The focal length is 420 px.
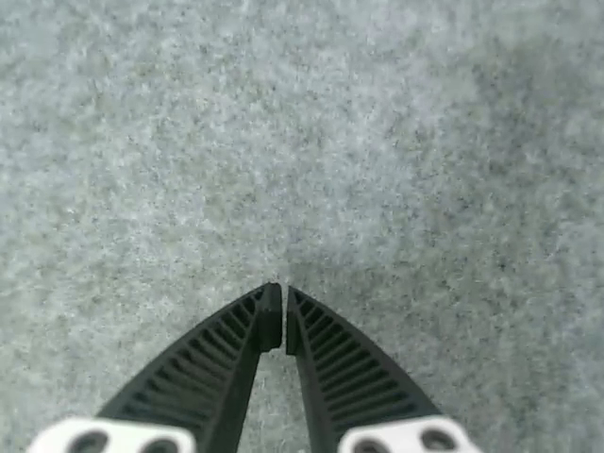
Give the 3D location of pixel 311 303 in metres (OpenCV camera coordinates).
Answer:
(0.000, 0.021, 0.117)

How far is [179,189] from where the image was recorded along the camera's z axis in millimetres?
140

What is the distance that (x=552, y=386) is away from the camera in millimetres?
135

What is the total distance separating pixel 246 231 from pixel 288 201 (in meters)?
0.02

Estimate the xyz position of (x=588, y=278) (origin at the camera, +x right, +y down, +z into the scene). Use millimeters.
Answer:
(90, 17, 138)

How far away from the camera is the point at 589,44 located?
14.6cm

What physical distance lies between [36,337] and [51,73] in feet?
0.29

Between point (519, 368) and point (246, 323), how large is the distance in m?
0.09

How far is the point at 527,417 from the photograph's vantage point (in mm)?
134

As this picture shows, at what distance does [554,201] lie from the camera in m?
0.14

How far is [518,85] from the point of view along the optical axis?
14.4 centimetres

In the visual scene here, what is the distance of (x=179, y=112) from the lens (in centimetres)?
14.3

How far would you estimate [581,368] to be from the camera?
13.5 centimetres

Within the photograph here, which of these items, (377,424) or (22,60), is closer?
(377,424)

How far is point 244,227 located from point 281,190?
17mm

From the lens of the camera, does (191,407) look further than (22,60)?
No

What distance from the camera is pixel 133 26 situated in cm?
14.5

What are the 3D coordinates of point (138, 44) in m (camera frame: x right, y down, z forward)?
(-0.058, -0.062, 0.145)

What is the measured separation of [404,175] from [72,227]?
11.0cm
